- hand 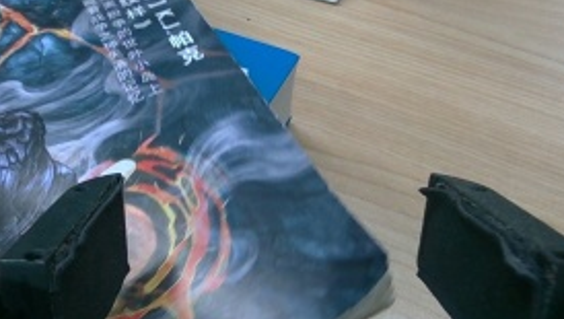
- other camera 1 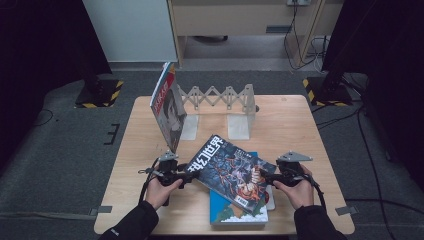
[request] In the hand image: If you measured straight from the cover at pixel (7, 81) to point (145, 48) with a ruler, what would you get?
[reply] 4.7 centimeters
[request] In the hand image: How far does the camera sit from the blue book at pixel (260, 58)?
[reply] 15.8 centimeters
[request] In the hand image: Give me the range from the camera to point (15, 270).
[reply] 5.9 centimeters
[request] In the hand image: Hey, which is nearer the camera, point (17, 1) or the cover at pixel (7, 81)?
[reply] the cover at pixel (7, 81)
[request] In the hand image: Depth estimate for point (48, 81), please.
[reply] 13.9 centimeters
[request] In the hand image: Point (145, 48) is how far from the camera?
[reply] 14.7 centimeters
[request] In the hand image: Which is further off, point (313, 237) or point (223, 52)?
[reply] point (223, 52)
